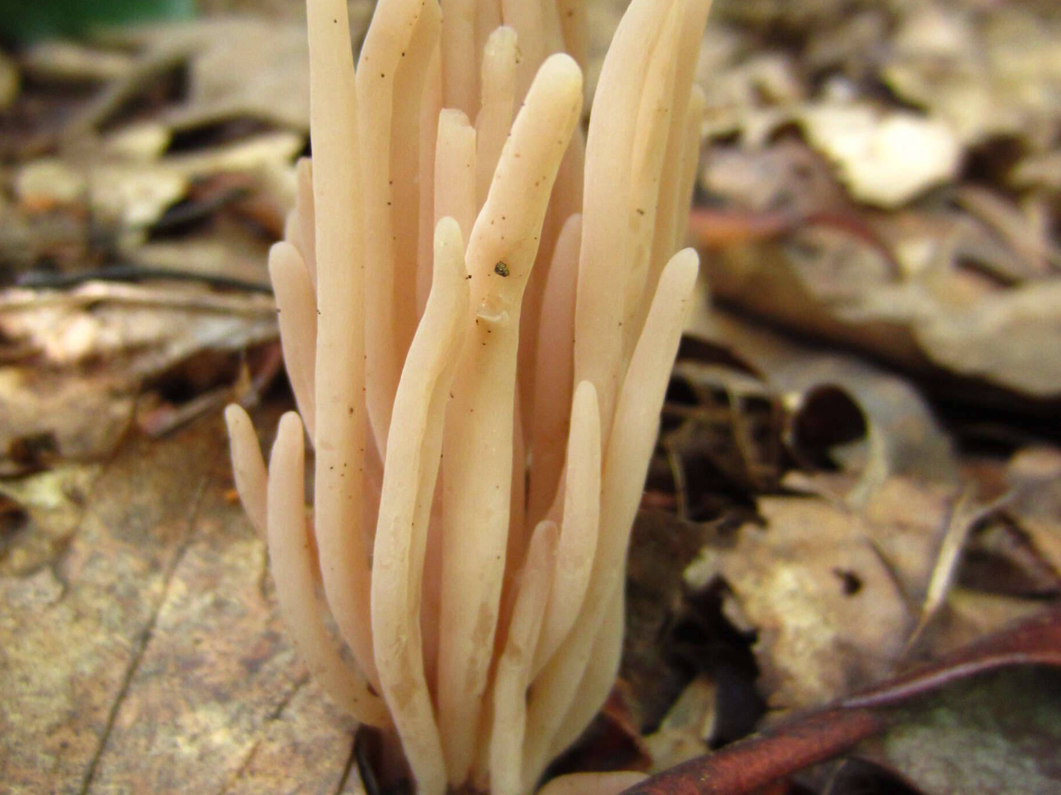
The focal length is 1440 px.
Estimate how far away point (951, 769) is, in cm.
13.3
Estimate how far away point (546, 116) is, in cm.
10.9
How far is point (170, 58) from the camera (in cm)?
28.7
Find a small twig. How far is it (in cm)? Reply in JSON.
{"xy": [131, 276], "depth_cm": 17.8}
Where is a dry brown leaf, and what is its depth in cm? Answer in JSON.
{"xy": [831, 585], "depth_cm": 15.1}
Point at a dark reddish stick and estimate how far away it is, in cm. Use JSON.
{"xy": [722, 783], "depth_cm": 12.2}
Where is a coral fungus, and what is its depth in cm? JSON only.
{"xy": [479, 317], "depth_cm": 11.5}
